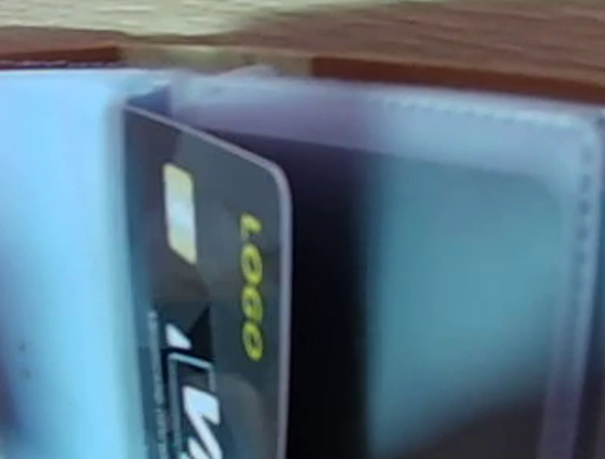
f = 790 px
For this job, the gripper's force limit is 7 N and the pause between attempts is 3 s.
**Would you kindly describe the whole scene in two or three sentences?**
An open holder with brown edges and clear plastic sleeves fills most of the view, resting on a wood-grained surface. A dark card with a gold-coloured chip and the word "LOGO" in yellow sticks out of one sleeve. The plastic catches pale bluish reflections, and much of the picture is soft.

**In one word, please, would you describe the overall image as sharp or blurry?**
Blurry

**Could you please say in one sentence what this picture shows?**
It is a close-up of a dark bank-style card with yellow lettering, partly tucked into a clear plastic sleeve of a brown-edged holder.

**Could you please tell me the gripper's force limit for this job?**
The gripper's force limit is 7 N.

**I'd like the distance from the camera to the black credit card at (x=214, y=362). (Unit: mm) Return JSON.**
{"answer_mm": 103}

